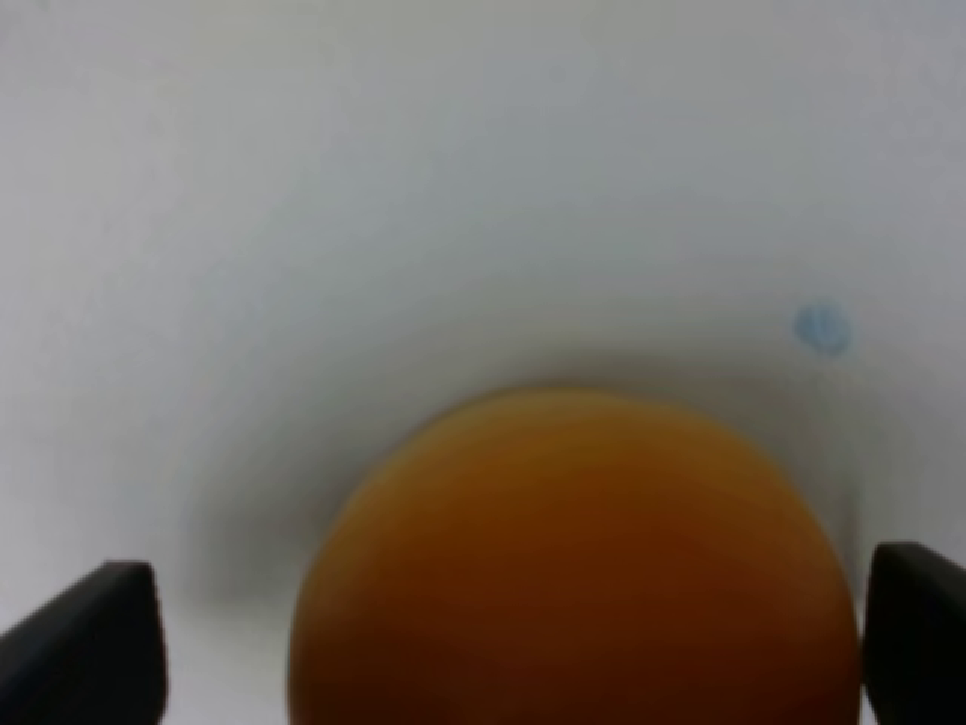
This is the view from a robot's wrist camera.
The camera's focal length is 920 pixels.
As shown by the wrist cam, the gripper reaches the fruit at (x=575, y=559) in aim by moving up.
Compared with the fingertips, the fruit at (x=575, y=559) sits off to the side by 0.8cm to the right.
